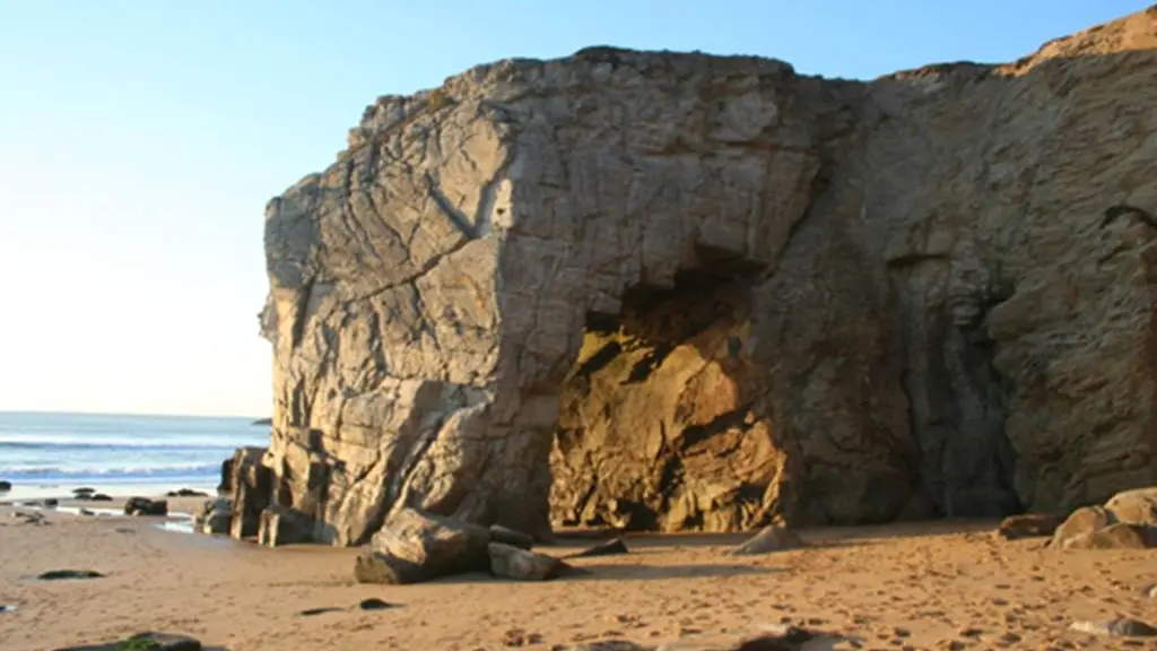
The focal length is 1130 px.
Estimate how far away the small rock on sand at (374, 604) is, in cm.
950.0
